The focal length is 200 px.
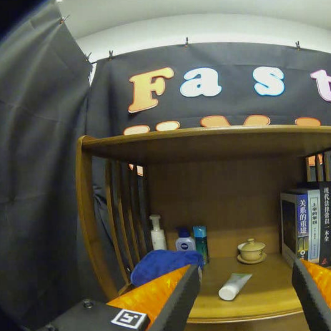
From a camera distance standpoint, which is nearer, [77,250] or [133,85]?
[77,250]

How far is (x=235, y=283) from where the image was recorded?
0.401m

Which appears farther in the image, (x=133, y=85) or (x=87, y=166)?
(x=133, y=85)

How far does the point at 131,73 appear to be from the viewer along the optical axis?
1.413 metres

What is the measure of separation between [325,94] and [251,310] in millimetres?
1582

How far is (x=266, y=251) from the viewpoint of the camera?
23.92 inches

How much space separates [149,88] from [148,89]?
0.052 feet

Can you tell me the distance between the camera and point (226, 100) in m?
1.244

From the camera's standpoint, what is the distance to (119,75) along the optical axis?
1.421 meters

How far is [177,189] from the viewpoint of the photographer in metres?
0.723

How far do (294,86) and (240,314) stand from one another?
1535 mm

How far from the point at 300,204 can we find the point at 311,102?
1151 millimetres

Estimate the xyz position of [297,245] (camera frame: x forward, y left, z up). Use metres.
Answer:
(0.402, -0.321, -0.238)

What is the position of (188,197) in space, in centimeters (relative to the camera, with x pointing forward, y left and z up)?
(70.9, -8.0, -12.8)

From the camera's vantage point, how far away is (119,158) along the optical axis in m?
0.553

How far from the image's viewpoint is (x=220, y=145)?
436 millimetres
